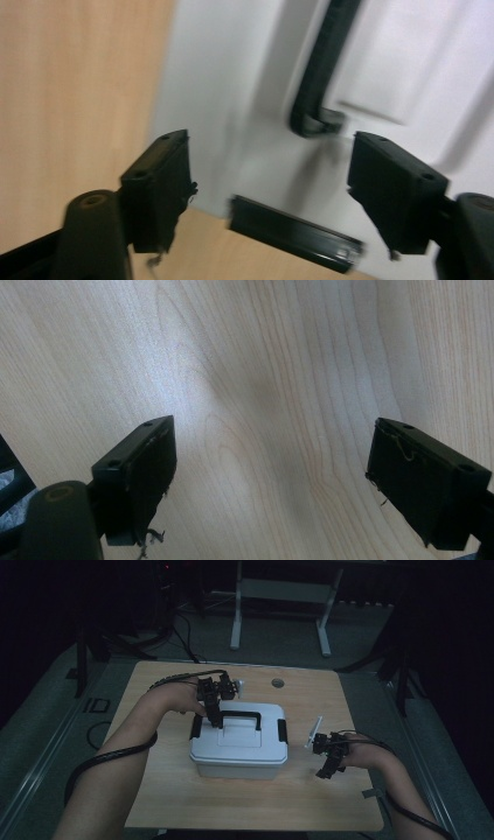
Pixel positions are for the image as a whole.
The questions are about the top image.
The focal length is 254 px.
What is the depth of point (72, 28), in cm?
27.1
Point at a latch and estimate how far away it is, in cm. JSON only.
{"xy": [295, 232], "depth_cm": 12.7}
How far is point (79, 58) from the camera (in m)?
0.278
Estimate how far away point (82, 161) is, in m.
0.312
